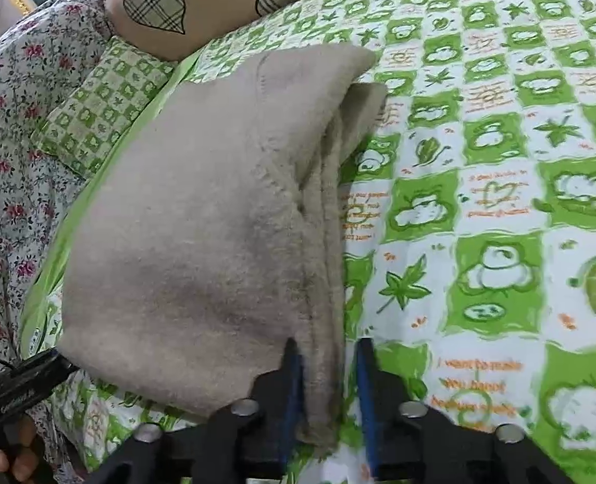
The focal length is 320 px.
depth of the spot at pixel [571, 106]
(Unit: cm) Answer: 12.5 cm
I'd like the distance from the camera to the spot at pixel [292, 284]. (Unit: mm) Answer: 126 mm
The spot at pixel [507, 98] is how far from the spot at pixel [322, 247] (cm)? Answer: 15.8 cm
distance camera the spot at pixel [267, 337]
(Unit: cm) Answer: 12.9 cm
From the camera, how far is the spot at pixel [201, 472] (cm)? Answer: 5.4 cm
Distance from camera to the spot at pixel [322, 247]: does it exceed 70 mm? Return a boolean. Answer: True
